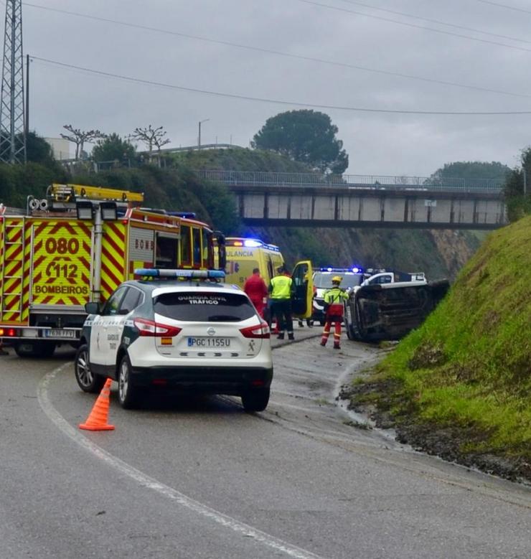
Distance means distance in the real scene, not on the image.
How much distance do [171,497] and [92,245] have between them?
41.3ft

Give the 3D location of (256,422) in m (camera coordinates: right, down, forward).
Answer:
(-0.11, 1.69, 13.90)

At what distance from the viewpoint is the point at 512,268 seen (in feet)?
62.7

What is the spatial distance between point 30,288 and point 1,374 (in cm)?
284

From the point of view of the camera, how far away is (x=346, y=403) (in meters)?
17.4

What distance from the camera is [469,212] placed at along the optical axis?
7950cm

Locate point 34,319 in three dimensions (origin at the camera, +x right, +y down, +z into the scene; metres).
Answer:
(-4.14, 0.72, 20.94)

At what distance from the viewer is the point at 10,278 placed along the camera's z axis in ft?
69.2

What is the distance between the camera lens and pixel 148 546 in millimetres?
7266

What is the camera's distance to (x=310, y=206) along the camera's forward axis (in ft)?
260

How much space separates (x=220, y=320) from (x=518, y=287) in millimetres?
5537

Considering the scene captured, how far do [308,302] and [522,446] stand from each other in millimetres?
23799

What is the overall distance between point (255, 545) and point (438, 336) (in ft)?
39.6

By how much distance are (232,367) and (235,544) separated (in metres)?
6.64

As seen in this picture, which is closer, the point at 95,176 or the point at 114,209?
the point at 114,209

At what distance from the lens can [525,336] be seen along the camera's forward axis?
49.4ft

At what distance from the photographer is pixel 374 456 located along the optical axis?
11.8 meters

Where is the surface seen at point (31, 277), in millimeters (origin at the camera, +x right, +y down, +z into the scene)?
(-4196, -39, 21047)

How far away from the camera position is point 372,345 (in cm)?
2908

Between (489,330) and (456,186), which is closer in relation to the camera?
(489,330)

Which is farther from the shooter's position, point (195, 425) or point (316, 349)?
point (316, 349)

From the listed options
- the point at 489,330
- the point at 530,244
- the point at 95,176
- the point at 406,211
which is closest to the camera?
the point at 489,330

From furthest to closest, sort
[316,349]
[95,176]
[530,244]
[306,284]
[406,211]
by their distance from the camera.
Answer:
[406,211] > [95,176] > [306,284] > [316,349] > [530,244]
